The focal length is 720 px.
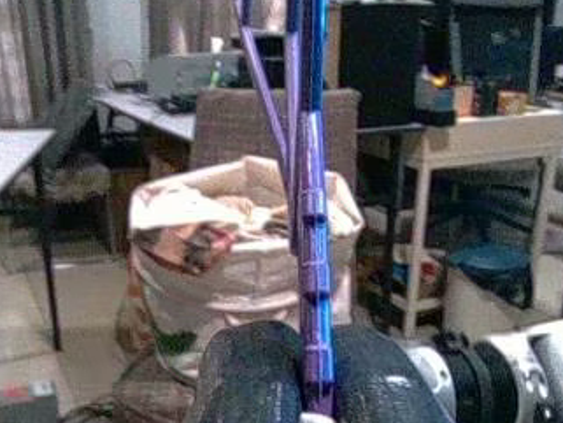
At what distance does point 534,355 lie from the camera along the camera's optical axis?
394 mm

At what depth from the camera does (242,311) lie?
1066mm

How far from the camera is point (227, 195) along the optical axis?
1.272 metres

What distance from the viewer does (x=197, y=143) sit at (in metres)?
1.430

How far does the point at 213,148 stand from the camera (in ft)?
4.679

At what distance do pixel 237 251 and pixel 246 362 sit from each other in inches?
38.01

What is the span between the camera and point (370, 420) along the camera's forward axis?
72 millimetres

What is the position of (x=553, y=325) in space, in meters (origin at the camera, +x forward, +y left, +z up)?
(0.410, -0.153, -0.065)

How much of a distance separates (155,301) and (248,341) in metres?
1.043

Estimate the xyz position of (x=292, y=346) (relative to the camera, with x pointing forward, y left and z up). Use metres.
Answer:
(0.087, -0.001, -0.017)

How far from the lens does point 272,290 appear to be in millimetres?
1076

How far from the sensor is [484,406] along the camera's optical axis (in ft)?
1.220

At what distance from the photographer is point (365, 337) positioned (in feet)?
0.289

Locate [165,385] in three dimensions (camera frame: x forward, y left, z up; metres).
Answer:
(1.124, 0.188, -0.282)
